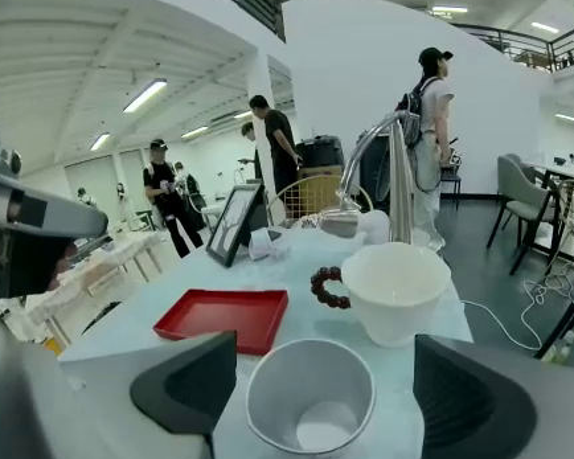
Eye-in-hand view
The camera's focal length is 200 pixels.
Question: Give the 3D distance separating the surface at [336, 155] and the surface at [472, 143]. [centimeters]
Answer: 195.4 centimeters.

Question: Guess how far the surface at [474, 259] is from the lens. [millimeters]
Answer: 1162 millimeters.

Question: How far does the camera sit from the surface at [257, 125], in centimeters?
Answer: 245.5 centimeters.

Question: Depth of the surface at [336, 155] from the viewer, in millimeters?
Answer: 2377 millimeters.

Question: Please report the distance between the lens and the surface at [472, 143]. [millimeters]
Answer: 1915 millimeters.

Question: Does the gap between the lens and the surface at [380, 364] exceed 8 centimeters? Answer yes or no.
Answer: Yes.

